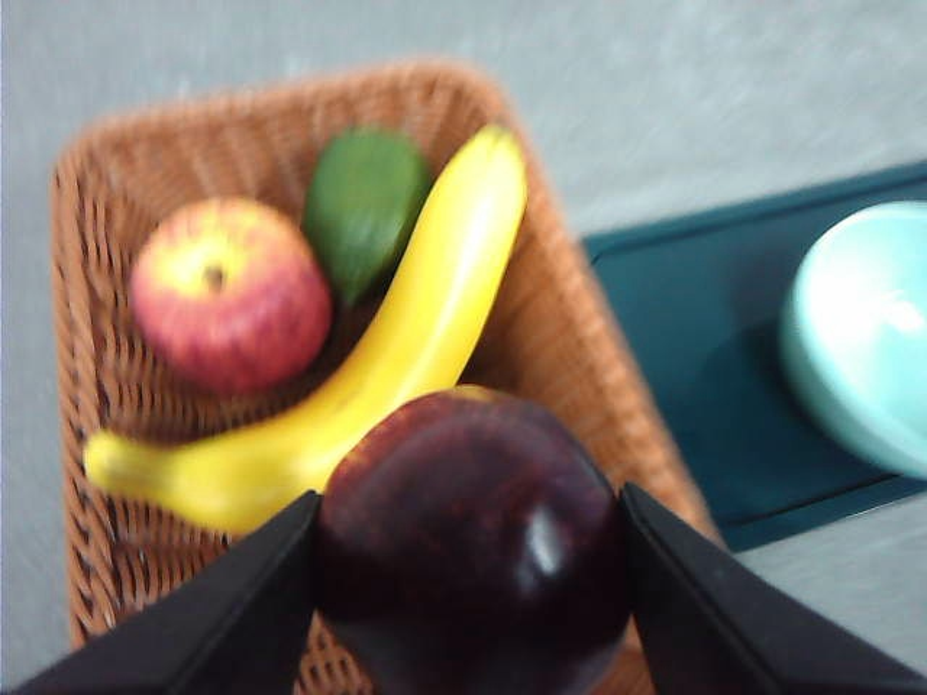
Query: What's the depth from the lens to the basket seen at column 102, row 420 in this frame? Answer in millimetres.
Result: 231 millimetres, roughly.
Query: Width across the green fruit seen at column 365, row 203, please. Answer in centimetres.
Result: I'd say 4.8 centimetres.
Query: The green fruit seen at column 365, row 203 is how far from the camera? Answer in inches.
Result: It's about 10.7 inches away.
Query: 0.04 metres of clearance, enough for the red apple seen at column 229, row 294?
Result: no
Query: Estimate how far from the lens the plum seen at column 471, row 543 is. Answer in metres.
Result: About 0.093 metres.
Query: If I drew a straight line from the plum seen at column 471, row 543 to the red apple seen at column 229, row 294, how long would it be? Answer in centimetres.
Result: Best guess: 17.8 centimetres.
